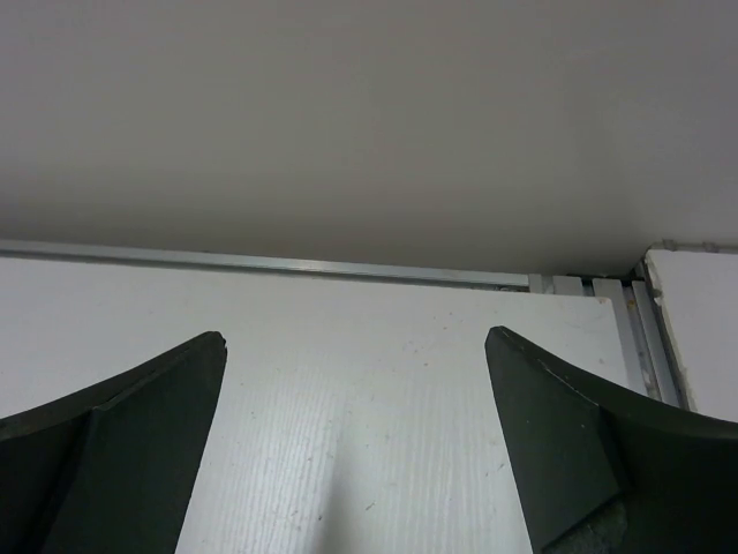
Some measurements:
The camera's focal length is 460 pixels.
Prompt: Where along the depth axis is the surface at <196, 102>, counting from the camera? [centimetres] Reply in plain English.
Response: In this image, the depth of the surface at <196, 102> is roughly 28.7 centimetres.

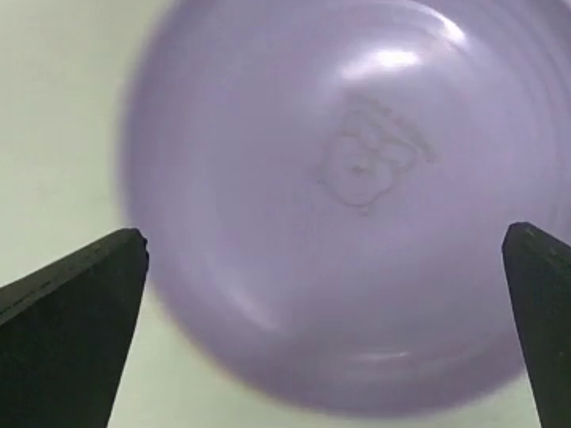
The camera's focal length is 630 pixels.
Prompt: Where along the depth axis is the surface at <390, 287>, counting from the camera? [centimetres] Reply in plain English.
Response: In this image, the depth of the surface at <390, 287> is roughly 27.6 centimetres.

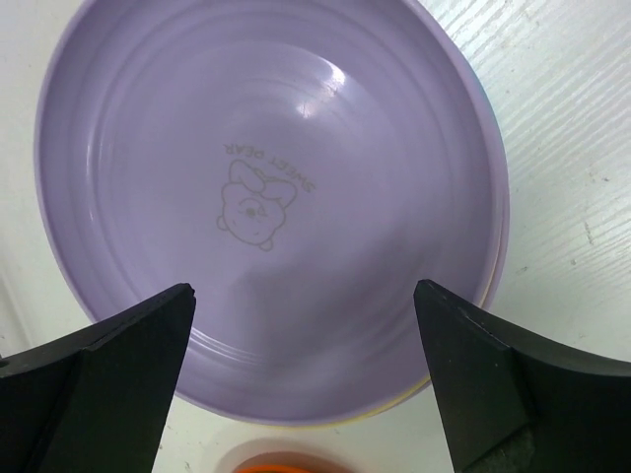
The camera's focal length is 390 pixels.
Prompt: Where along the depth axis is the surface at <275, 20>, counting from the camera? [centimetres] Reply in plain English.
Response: In this image, the depth of the surface at <275, 20> is roughly 16.7 centimetres.

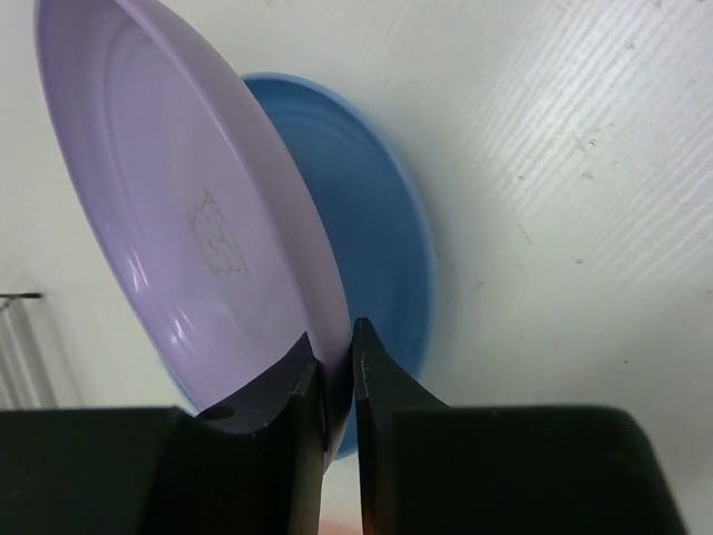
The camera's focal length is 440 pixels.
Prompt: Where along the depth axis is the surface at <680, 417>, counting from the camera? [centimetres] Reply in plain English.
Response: In this image, the depth of the surface at <680, 417> is roughly 16.0 centimetres.

